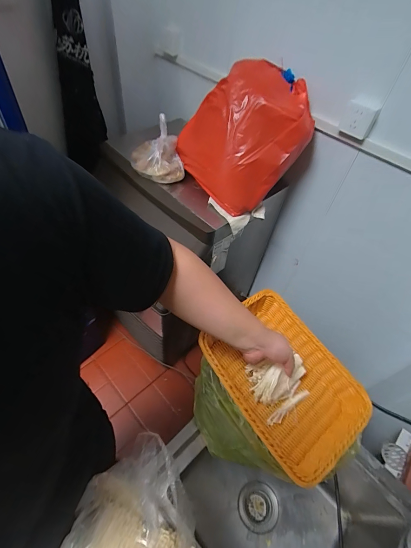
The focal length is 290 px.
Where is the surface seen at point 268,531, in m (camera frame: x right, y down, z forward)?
(0.170, 0.695, 0.769)

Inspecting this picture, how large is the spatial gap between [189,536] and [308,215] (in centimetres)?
117.8

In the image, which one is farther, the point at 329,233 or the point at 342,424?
the point at 329,233

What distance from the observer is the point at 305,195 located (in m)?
1.236

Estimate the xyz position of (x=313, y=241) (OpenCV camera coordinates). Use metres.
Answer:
(0.505, -0.152, 1.339)

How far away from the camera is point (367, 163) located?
38.42 inches

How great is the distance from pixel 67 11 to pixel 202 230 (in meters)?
0.975

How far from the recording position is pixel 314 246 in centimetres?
134.5

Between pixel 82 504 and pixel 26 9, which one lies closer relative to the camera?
pixel 82 504

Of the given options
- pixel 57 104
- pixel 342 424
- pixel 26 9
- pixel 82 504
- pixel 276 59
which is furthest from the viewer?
pixel 57 104

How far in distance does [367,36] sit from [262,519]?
1154 millimetres

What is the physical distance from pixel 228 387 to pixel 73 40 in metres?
1.374

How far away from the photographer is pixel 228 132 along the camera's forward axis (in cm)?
90.7

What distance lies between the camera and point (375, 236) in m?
1.163

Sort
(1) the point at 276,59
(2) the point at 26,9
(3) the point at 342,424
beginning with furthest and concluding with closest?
(2) the point at 26,9
(1) the point at 276,59
(3) the point at 342,424

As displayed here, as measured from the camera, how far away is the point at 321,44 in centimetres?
57.9

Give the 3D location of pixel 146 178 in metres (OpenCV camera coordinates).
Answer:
(-0.221, -0.359, 1.070)

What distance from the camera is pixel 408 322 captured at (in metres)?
1.192

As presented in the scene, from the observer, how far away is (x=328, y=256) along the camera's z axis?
52.53 inches

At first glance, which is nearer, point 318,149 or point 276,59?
point 276,59

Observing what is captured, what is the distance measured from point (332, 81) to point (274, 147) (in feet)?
0.714

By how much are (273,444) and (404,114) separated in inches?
42.87

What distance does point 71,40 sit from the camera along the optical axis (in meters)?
1.111
